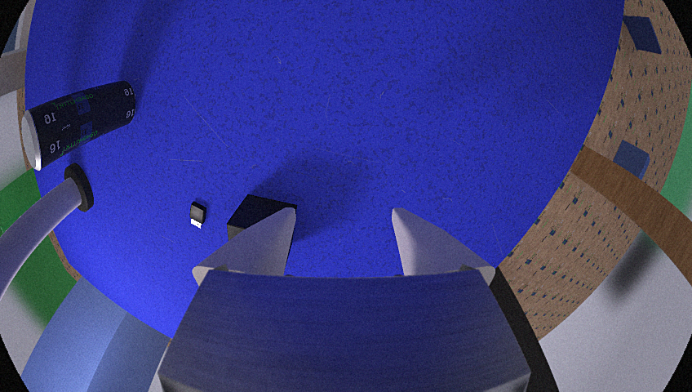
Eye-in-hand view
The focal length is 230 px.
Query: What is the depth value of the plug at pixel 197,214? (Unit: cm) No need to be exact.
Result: It's 23 cm away.
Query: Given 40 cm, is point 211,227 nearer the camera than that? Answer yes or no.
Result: Yes.
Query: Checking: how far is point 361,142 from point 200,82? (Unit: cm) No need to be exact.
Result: Approximately 16 cm.
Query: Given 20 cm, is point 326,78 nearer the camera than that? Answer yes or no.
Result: Yes.
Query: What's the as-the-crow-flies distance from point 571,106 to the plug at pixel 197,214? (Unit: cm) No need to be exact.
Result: Somewhere around 45 cm.
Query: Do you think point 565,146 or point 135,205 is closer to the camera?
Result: Point 565,146.
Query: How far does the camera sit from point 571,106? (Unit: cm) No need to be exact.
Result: Roughly 16 cm.
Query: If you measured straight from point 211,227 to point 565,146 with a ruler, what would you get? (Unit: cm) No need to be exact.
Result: I'd say 44 cm.
